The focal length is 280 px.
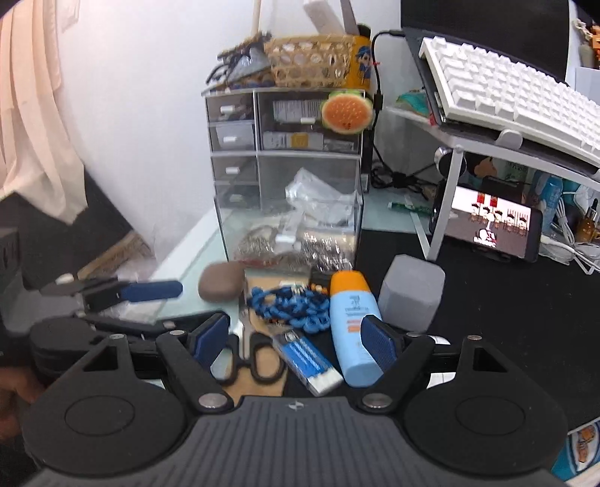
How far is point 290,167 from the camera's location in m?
0.390

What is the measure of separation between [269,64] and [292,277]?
13.23 inches

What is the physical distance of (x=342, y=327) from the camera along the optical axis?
0.686 ft

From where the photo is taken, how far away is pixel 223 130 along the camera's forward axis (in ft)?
1.216

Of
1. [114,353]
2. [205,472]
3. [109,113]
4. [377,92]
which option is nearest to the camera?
[205,472]

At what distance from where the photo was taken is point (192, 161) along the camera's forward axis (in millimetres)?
578

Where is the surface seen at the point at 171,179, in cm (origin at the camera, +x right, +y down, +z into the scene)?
(-30.3, -17.9, 61.4)

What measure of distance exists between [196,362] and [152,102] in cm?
64.7

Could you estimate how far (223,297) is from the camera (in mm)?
257

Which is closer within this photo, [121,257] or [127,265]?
[127,265]

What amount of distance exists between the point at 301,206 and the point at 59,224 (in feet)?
2.070

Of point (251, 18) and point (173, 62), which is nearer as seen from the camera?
point (251, 18)

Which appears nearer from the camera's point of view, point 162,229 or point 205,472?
point 205,472

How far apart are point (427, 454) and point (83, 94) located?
2.907ft

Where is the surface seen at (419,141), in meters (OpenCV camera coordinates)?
(0.240, -0.216, 0.471)

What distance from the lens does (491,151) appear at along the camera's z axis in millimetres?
220

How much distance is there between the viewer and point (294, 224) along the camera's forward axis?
0.326 m

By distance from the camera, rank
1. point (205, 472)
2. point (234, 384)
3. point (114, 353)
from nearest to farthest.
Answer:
point (205, 472)
point (114, 353)
point (234, 384)

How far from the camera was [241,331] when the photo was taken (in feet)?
0.768

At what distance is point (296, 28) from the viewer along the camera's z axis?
0.384 meters

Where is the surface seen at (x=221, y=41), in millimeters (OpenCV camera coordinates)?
(-144, -412, 411)

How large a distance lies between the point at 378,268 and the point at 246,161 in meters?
0.242

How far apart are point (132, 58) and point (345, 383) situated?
0.728 m
